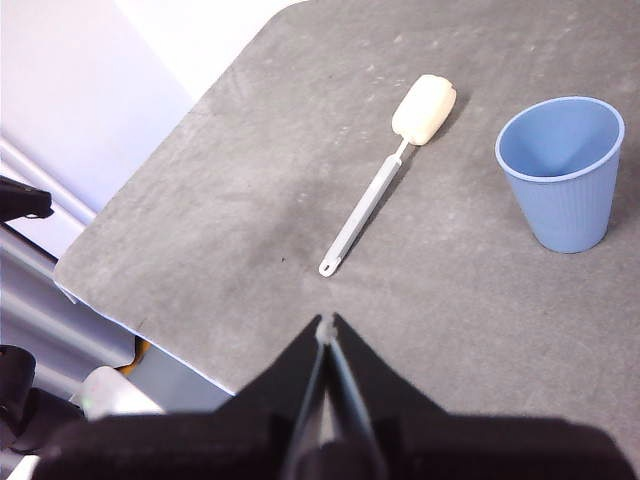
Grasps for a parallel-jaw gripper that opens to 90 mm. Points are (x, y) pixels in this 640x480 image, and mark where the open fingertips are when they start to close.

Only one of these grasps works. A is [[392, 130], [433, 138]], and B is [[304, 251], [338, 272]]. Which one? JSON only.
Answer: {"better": "A", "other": "off_balance"}

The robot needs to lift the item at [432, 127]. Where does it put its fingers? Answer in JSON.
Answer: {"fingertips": [[388, 153], [419, 158]]}

